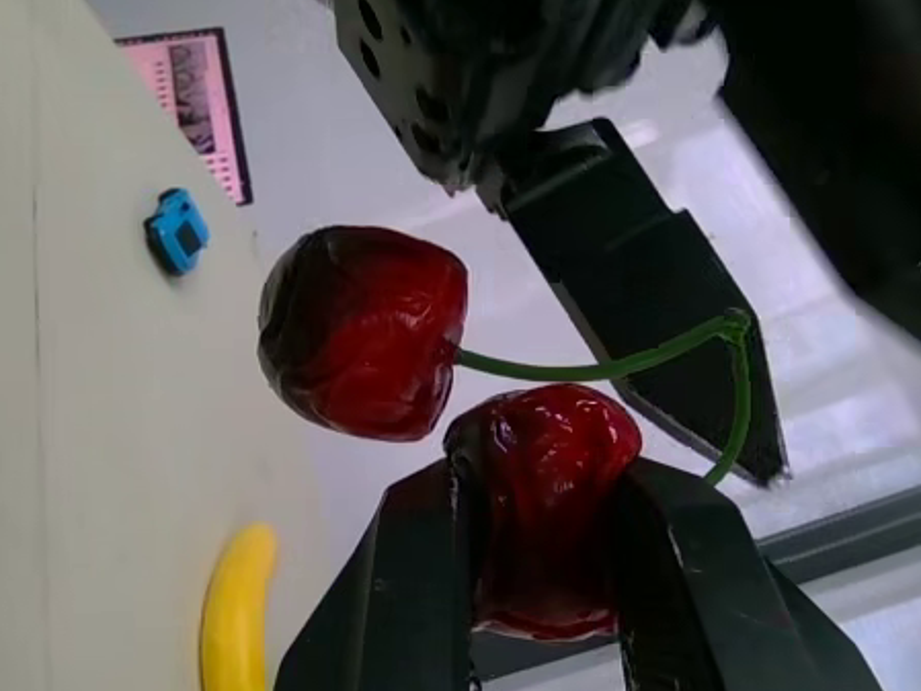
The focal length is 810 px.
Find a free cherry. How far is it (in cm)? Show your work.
Pixel: (362, 327)
Opposite edges: (337, 430), (380, 228)
Apparent span = √((380 − 337)² + (430 − 228)²) = 207 px
Actual span ≈ 2.8 cm
Depth = focal length × actual span ÷ apparent span = 810 × 2.8 ÷ 207 = 11.0 cm
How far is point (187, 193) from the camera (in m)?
0.609
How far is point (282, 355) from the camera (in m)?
0.108
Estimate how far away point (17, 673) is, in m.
0.299
